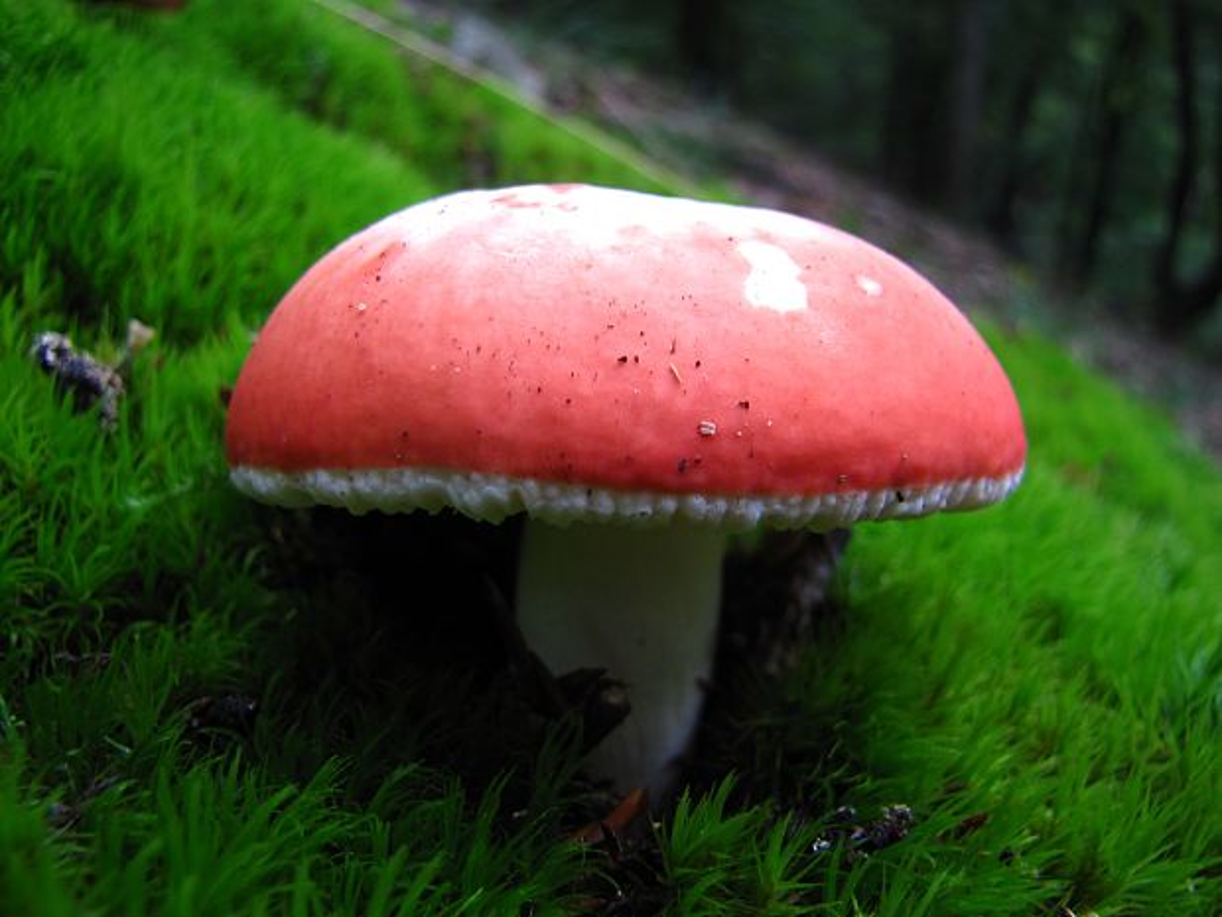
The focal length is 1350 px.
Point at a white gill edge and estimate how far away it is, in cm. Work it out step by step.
Location: (604, 501)
Edge pixels: (237, 484), (1006, 495)
Span in the image = √((1006 - 237)² + (495 - 484)²) = 769 px
Real span ≈ 7.0 cm
Distance from the camera = focal length × real span / span in the image = 1350 × 7.0 / 769 = 12.3 cm
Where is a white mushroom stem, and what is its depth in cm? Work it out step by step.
Location: (627, 630)
Edge pixels: (596, 525), (673, 785)
Span in the image = √((673 - 596)² + (785 - 525)²) = 271 px
Real span ≈ 3.3 cm
Distance from the camera = focal length × real span / span in the image = 1350 × 3.3 / 271 = 16.4 cm
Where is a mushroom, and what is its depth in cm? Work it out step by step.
Location: (623, 411)
Edge pixels: (239, 381), (1019, 434)
Span in the image = √((1019 - 239)² + (434 - 381)²) = 782 px
Real span ≈ 7.5 cm
Distance from the camera = focal length × real span / span in the image = 1350 × 7.5 / 782 = 12.9 cm
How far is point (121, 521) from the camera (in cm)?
16.0
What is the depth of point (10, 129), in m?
0.183
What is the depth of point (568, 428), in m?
0.120
